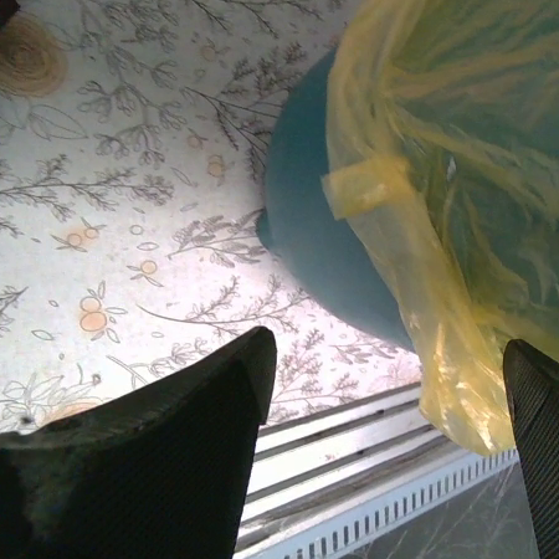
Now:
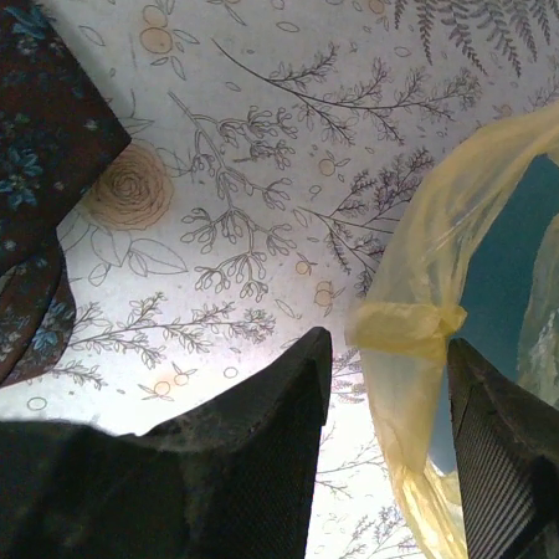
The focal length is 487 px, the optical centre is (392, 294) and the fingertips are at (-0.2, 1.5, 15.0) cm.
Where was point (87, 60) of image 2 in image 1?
out of view
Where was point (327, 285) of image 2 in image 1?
[218, 158]
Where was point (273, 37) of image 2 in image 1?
out of view
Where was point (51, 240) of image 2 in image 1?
out of view
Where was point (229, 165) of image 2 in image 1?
[116, 44]
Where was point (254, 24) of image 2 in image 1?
out of view
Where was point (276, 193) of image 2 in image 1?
[163, 72]
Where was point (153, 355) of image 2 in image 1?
[63, 210]
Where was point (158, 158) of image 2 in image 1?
[48, 32]
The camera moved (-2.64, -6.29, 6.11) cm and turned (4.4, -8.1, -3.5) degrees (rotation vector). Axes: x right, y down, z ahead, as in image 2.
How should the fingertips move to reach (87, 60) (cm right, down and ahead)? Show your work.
In image 1: out of view, so can't triangulate
Depth ≈ 20.1 cm
Right of the camera ≈ -12.8 cm
Down from the camera ≈ -9.9 cm
From the fingertips = (right, down, depth) − fingertips = (-12.8, -9.9, 20.1) − (-0.2, 1.5, 15.0) = (-12.6, -11.4, 5.1) cm
If I closed now, would that point be between the fingertips? no
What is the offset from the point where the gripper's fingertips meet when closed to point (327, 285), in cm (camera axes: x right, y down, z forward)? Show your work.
In image 1: (218, 158)
Lens distortion: small
Without the rotation = (218, 158) rotated by (-4.4, 8.1, 3.5) degrees = (302, 194)
Disparity in y = 194 − 285 = -91 px
Pixels from centre = 194 − 294 = -100 px
Depth = (focal length × move down − pixels from centre × move ahead) / disparity = (487 × (-6.29) − (-100) × 6.11) / (-91) = (-3063.23 − (-611)) / (-91) = -2452.23 / (-91) = 26.9 cm
Right of the camera = (x − centre x) × depth / focal length = (327 − 392) × 26.9 / 487 = -3.6 cm
Down from the camera = (y − centre y) × depth / focal length = (285 − 294) × 26.9 / 487 = -0.5 cm
From the fingertips = (right, down, depth) − fingertips = (-3.6, -0.5, 26.9) − (-0.2, 1.5, 15.0) = (-3.4, -2.0, 11.9) cm
If I closed now, would that point be between the fingertips? no
